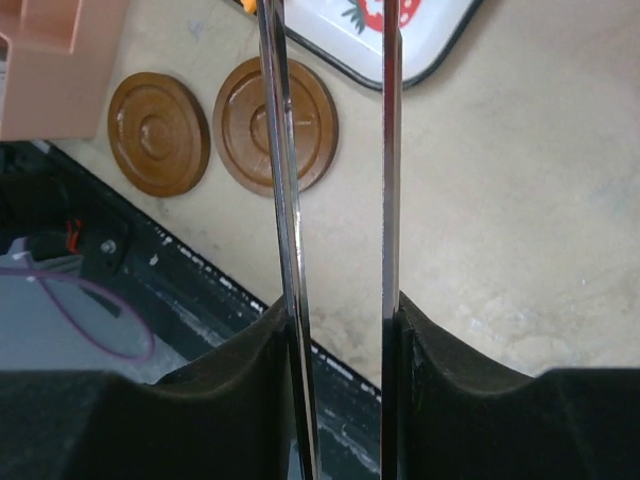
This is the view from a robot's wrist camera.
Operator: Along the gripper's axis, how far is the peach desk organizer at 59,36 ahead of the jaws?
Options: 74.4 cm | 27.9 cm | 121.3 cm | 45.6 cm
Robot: 27.9 cm
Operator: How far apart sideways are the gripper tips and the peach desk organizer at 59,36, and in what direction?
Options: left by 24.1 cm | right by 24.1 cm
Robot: left by 24.1 cm
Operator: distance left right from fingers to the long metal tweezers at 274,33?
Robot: left by 1.6 cm
